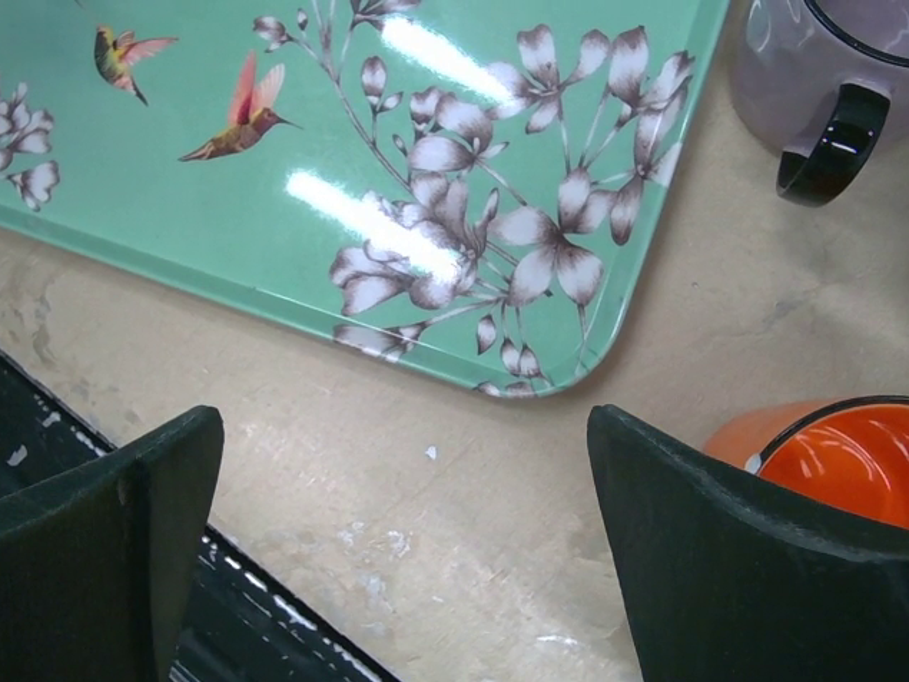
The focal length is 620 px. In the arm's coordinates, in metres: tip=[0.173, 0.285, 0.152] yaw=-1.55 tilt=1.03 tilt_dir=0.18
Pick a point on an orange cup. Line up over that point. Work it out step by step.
Orange cup: pixel (891, 457)
Where the gripper would land: (483, 420)
Gap right in the picture ≈ 0.159 m
Gap up in the picture ≈ -0.014 m
Picture right, in the arm's axes = (cos(yaw), sin(yaw)) = (cos(-1.55), sin(-1.55)) = (0.021, -1.000)
Picture up, in the arm's axes = (-sin(yaw), cos(yaw)) = (1.000, 0.021)
Move = gap right × picture right + gap up × picture up = 0.159 × (0.021, -1.000) + (-0.014) × (1.000, 0.021) = (-0.011, -0.159) m
Goal = tip + move = (0.173, 0.285) + (-0.011, -0.159) = (0.162, 0.126) m
Length of the move = √((-0.011)² + (-0.159)²) = 0.159 m
Lined up already (within 0.02 m)? 0.159 ≥ 0.02, so no
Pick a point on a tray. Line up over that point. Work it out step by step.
Tray: pixel (401, 197)
Where the gripper would land: (483, 420)
Gap right in the picture ≈ -0.037 m
Gap up in the picture ≈ 0.107 m
Picture right, in the arm's axes = (cos(yaw), sin(yaw)) = (cos(-1.55), sin(-1.55)) = (0.021, -1.000)
Picture up, in the arm's axes = (-sin(yaw), cos(yaw)) = (1.000, 0.021)
Move = gap right × picture right + gap up × picture up = -0.037 × (0.021, -1.000) + 0.107 × (1.000, 0.021) = (0.106, 0.039) m
Goal = tip + move = (0.173, 0.285) + (0.106, 0.039) = (0.279, 0.324) m
Length of the move = √(0.106² + 0.039²) = 0.113 m
Lined up already (within 0.02 m)? 0.113 ≥ 0.02, so no
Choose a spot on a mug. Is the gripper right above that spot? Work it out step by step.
Mug: pixel (852, 68)
Where the gripper would land: (483, 420)
Gap right in the picture ≈ 0.127 m
Gap up in the picture ≈ 0.108 m
Picture right, in the arm's axes = (cos(yaw), sin(yaw)) = (cos(-1.55), sin(-1.55)) = (0.021, -1.000)
Picture up, in the arm's axes = (-sin(yaw), cos(yaw)) = (1.000, 0.021)
Move = gap right × picture right + gap up × picture up = 0.127 × (0.021, -1.000) + 0.108 × (1.000, 0.021) = (0.111, -0.125) m
Goal = tip + move = (0.173, 0.285) + (0.111, -0.125) = (0.284, 0.160) m
Length of the move = √(0.111² + (-0.125)²) = 0.167 m
Lined up (within 0.02 m)? 0.167 ≥ 0.02, so no
